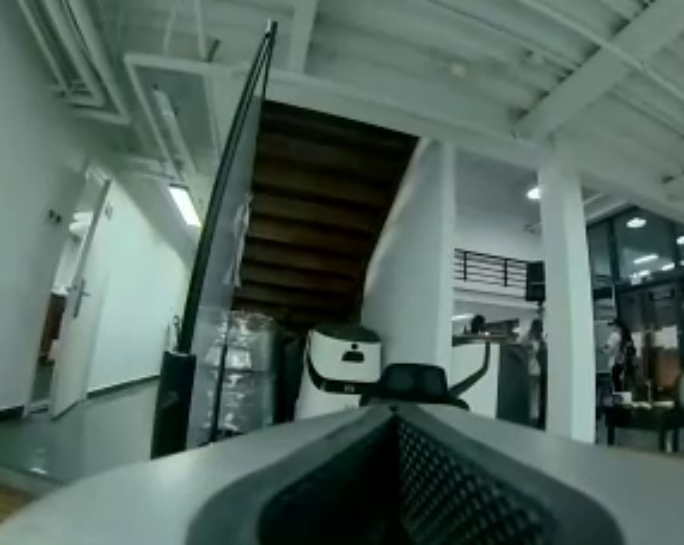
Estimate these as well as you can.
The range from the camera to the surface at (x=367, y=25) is 173cm.
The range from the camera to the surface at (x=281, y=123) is 244cm.
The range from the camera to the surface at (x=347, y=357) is 258cm.
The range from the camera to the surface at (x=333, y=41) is 188cm.
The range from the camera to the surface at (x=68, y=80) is 199cm.
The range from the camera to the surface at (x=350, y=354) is 260cm.
